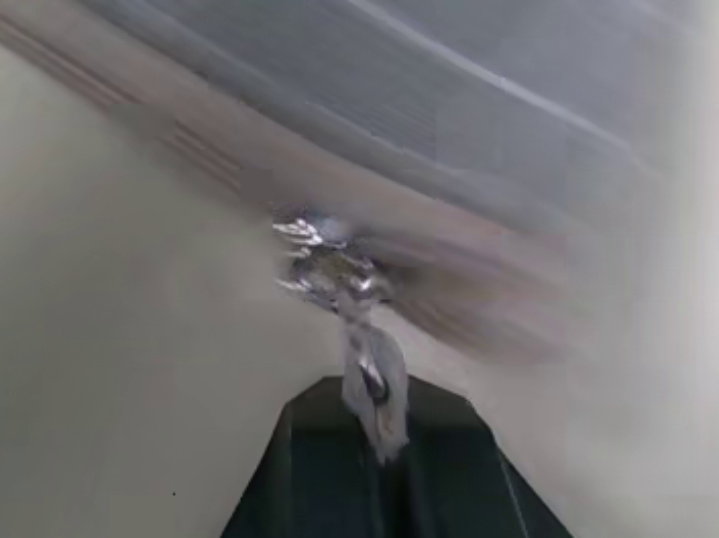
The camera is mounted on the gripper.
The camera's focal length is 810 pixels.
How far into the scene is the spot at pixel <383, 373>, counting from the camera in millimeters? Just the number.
85
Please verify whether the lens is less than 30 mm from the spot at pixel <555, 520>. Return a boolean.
false
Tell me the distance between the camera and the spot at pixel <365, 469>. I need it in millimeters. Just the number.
69
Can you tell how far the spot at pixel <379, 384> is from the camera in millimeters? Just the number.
83
